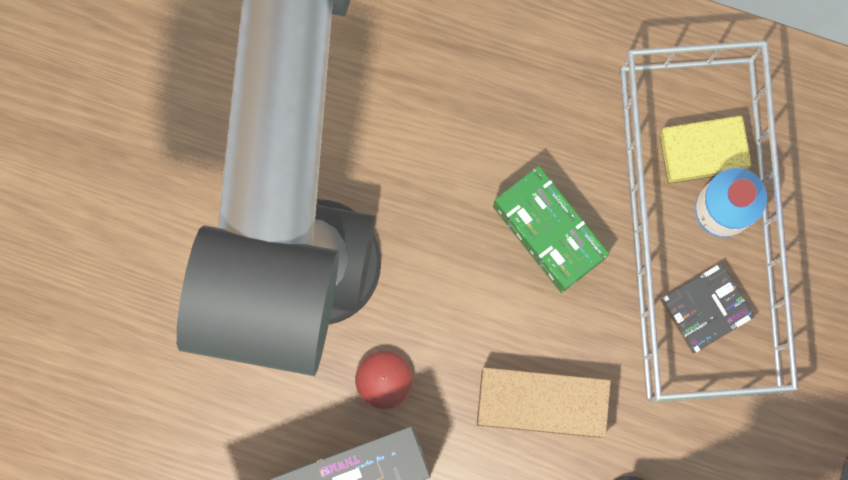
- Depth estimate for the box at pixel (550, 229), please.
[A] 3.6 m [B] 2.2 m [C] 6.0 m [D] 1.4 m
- B
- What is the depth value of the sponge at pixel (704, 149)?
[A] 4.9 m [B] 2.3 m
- B
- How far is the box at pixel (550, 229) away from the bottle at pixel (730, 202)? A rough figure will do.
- 0.2 m.
